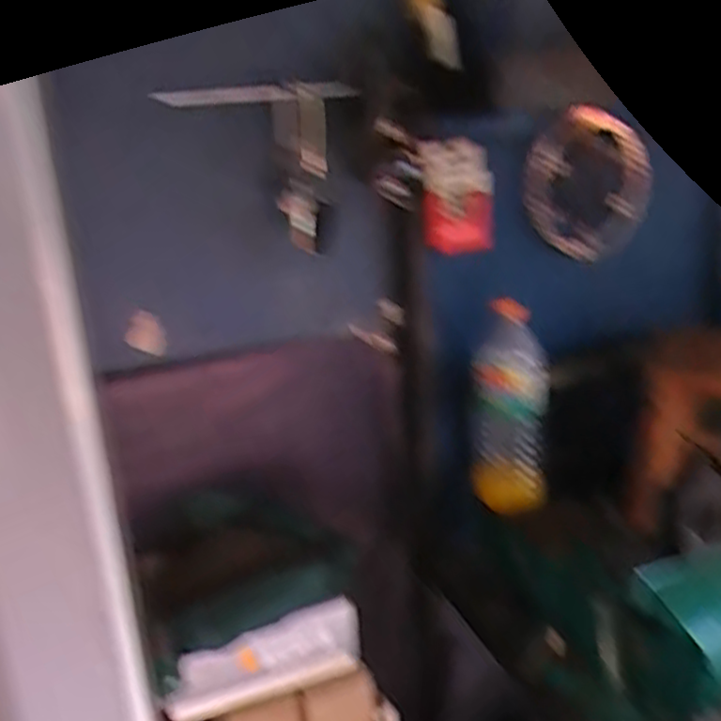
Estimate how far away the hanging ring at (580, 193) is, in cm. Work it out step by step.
Endpoints: (587, 104), (587, 262)
Real size: about 20.1 cm
Apparent size = 262 - 104 = 158 px
Focal length: about 750 px
Distance from the camera = focal length * real size / apparent size = 750 * 20.1 / 158 = 95.4 cm
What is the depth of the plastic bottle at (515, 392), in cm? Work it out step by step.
Endpoints: (509, 297), (509, 515)
Real size: about 26.8 cm
Apparent size = 515 - 297 = 218 px
Distance from the camera = focal length * real size / apparent size = 750 * 26.8 / 218 = 92.2 cm
